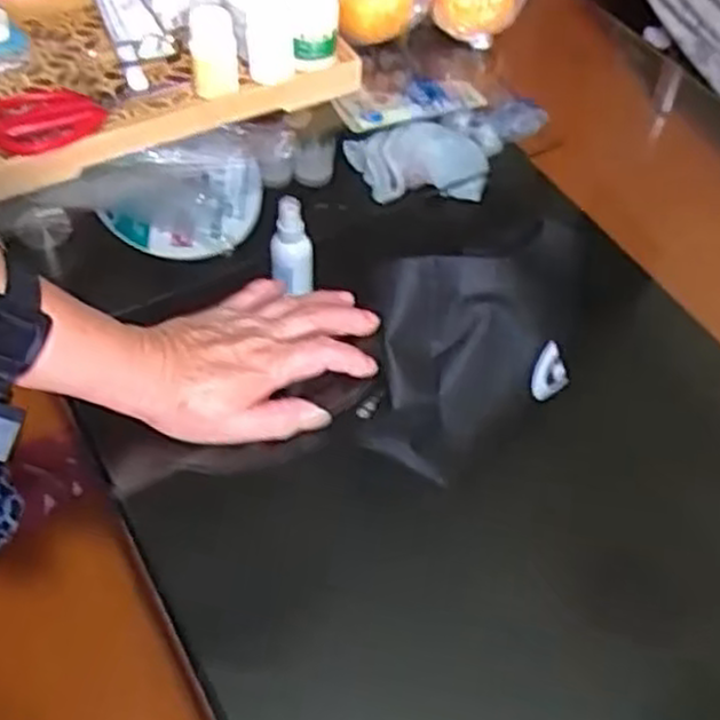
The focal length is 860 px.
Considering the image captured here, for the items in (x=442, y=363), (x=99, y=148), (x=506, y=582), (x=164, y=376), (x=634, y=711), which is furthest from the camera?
(x=506, y=582)

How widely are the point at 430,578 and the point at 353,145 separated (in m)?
0.514

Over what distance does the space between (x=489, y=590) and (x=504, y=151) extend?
20.53 inches

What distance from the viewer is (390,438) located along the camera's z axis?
77.1cm

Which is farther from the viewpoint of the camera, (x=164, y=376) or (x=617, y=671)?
(x=617, y=671)

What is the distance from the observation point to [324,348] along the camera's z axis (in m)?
0.536

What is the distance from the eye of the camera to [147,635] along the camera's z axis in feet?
2.973

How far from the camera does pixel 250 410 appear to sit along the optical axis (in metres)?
0.517

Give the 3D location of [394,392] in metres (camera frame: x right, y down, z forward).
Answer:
(0.028, 0.026, 0.704)

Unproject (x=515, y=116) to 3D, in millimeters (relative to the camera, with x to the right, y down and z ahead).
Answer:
(186, -292, 1030)

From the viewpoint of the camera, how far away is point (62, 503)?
0.935 metres

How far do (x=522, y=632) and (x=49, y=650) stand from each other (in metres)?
0.511

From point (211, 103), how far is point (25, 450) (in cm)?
47.8

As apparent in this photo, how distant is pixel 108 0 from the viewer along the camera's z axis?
77.2 cm

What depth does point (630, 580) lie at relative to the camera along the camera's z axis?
942mm

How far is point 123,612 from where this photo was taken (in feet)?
2.989

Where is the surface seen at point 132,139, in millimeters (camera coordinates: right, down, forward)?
(-176, -171, 665)

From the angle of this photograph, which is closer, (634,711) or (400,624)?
(634,711)

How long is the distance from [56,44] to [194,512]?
55.6 cm

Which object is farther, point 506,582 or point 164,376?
point 506,582

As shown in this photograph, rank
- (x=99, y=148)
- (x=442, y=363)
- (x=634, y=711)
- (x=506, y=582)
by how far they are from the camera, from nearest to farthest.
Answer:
(x=99, y=148) → (x=442, y=363) → (x=634, y=711) → (x=506, y=582)

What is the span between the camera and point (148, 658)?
894mm

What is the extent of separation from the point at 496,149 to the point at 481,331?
0.385 metres
